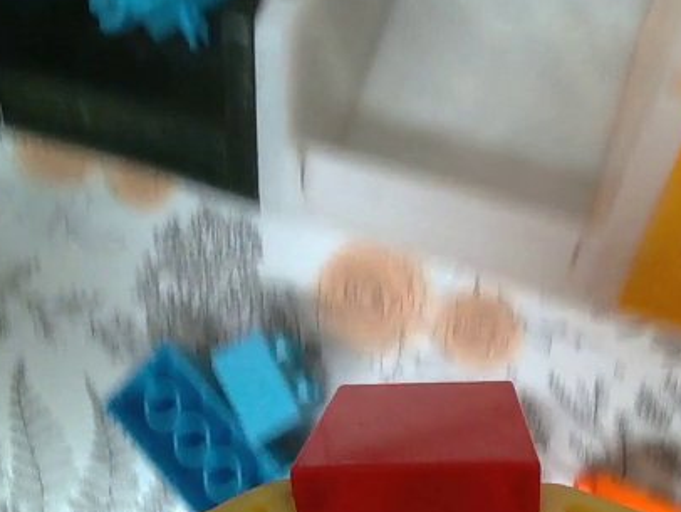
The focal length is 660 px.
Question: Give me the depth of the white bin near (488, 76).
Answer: 25.3 cm

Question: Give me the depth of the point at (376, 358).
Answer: 24.1 cm

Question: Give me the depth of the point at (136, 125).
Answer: 23.2 cm

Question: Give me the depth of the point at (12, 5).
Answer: 25.0 cm

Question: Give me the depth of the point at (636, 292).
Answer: 18.9 cm

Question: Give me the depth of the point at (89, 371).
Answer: 26.2 cm

